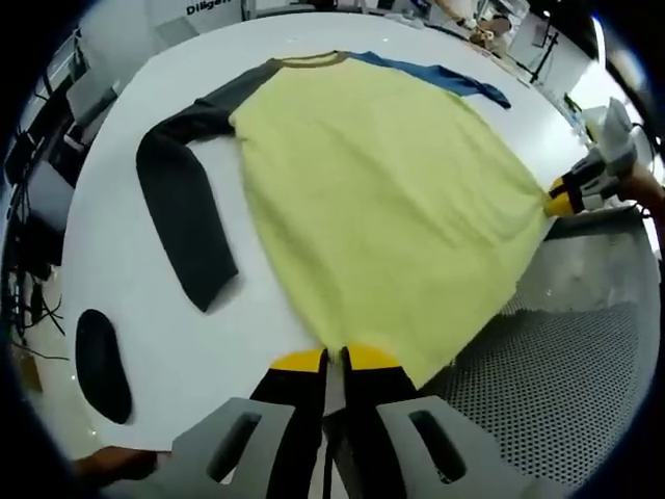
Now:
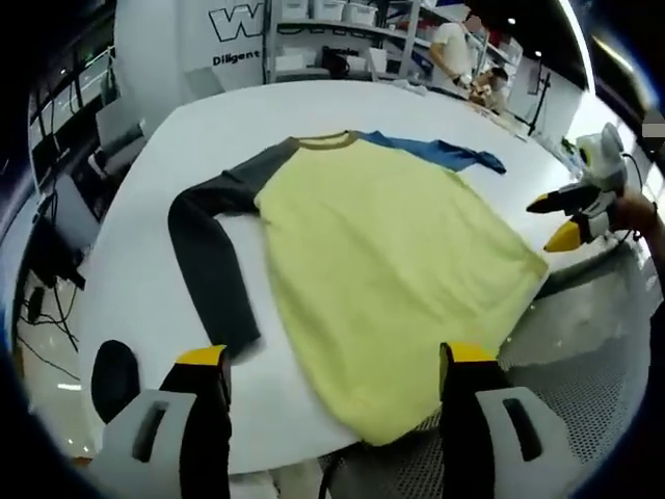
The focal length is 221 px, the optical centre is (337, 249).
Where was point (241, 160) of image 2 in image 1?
[216, 87]
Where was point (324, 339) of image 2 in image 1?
[317, 270]
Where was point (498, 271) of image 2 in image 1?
[510, 202]
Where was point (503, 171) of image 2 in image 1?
[508, 105]
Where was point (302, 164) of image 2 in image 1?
[286, 82]
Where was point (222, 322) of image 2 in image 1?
[197, 264]
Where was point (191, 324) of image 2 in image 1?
[162, 271]
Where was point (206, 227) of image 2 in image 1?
[177, 156]
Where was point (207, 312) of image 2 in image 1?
[177, 252]
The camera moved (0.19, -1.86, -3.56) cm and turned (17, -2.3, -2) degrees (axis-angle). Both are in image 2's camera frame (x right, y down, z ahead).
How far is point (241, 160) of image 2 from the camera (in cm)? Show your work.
Same point in image 1: (216, 87)
Lens distortion: too large to triangulate
Depth by eye: about 32.8 cm
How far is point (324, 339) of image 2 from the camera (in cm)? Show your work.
Same point in image 1: (317, 270)
Lens distortion: small
Corrected for the turn = (317, 270) rotated by (-17, 2.3, 2) degrees = (323, 339)
Disparity in x = 323 - 324 = -1 px, too small to triangulate
Depth by eye: about 17.0 cm
